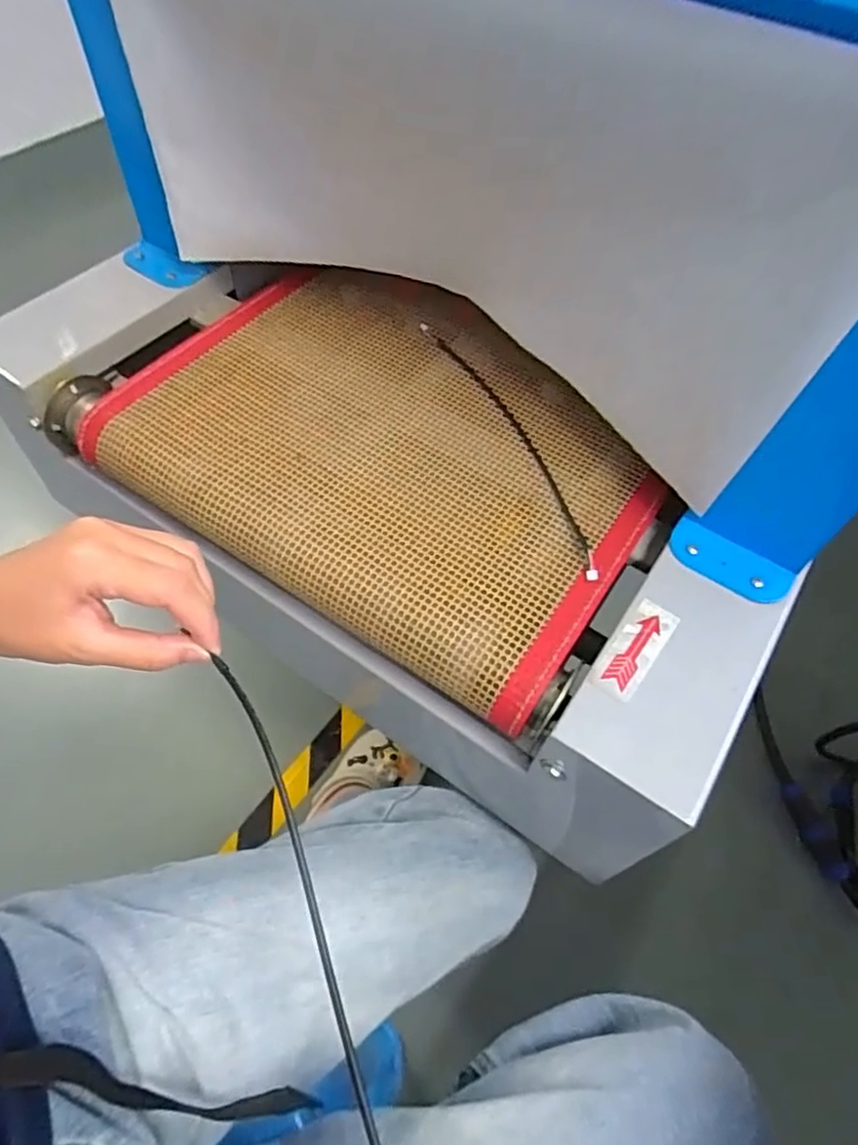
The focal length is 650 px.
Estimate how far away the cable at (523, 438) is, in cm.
50.2
